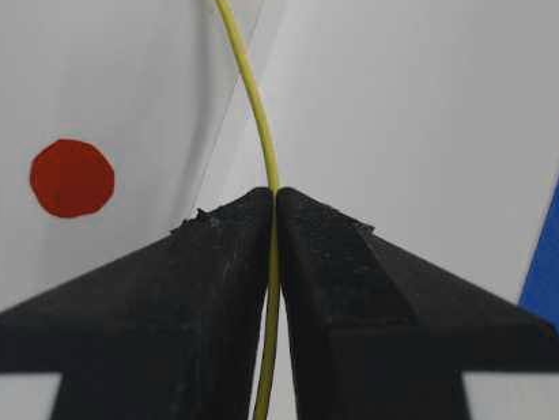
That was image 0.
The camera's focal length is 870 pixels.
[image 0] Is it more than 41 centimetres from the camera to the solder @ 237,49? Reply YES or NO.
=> NO.
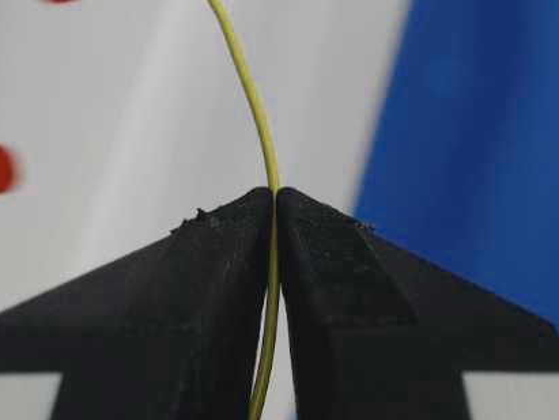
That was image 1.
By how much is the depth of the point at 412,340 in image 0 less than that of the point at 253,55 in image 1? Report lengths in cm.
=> 21.3
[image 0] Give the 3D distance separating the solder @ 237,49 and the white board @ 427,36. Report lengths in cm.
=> 5.6
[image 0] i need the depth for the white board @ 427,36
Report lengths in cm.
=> 20.9
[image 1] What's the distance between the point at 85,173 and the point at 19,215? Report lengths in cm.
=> 2.2
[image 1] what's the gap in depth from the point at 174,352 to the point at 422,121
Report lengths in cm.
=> 23.6
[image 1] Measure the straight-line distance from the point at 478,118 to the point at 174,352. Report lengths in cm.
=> 25.7
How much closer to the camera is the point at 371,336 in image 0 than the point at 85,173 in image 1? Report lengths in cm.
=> 17.9
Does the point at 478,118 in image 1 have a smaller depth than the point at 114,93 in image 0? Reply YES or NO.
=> NO.
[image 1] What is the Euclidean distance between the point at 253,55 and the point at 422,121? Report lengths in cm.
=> 6.6
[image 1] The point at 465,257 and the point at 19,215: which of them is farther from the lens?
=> point at 465,257
